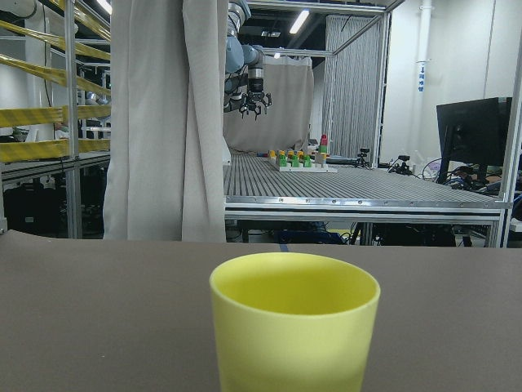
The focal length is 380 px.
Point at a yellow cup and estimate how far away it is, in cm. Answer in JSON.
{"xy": [263, 332], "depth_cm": 14.3}
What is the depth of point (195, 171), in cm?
103.7
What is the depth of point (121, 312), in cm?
32.4
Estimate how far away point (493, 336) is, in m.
0.30
